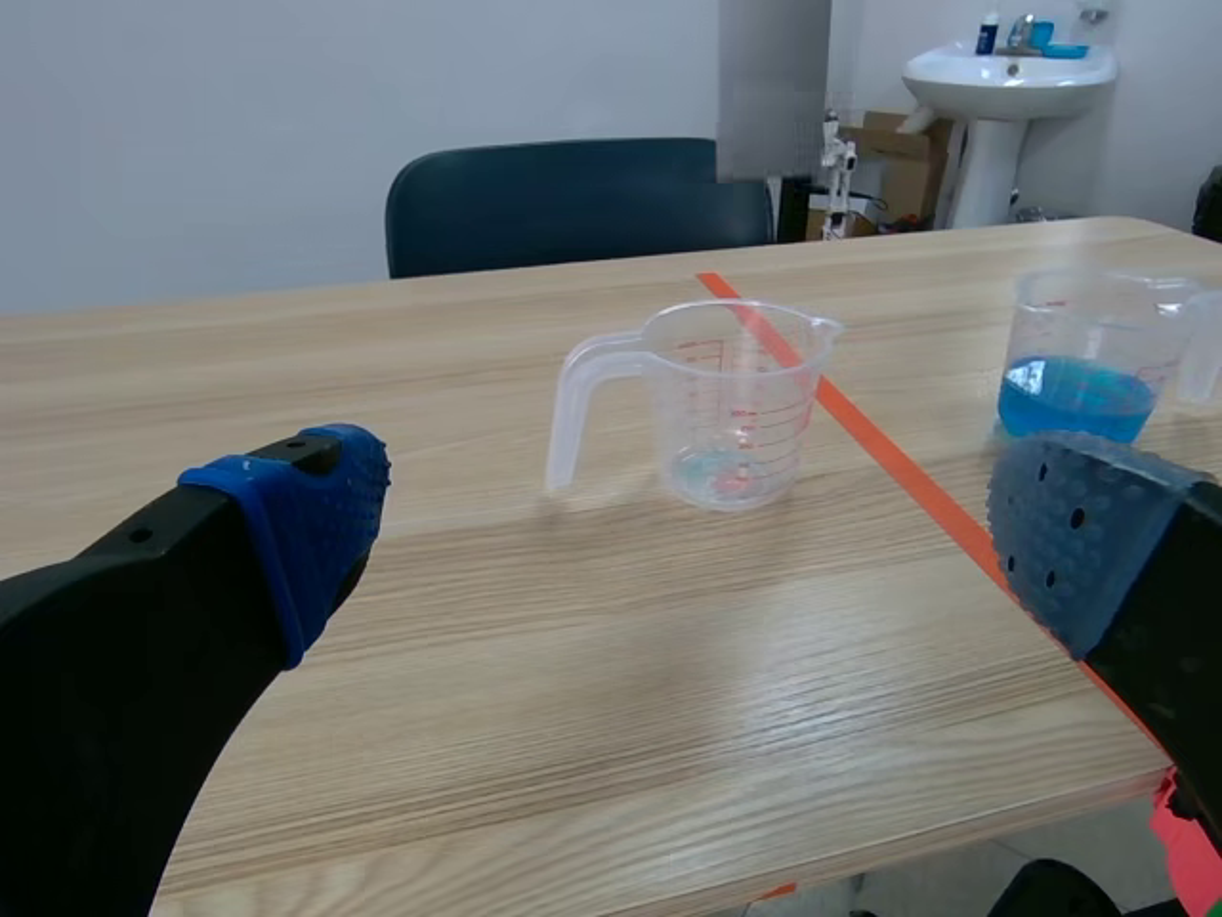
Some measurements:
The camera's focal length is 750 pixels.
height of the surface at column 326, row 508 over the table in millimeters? 177 mm.
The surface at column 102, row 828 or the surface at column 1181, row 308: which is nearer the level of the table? The surface at column 1181, row 308.
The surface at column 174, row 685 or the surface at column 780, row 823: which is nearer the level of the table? The surface at column 780, row 823.
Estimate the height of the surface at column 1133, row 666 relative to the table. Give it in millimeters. 168 mm.
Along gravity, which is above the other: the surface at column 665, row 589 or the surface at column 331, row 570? The surface at column 331, row 570.
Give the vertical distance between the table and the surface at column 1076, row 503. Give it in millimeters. 179 mm.
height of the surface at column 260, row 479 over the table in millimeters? 187 mm.
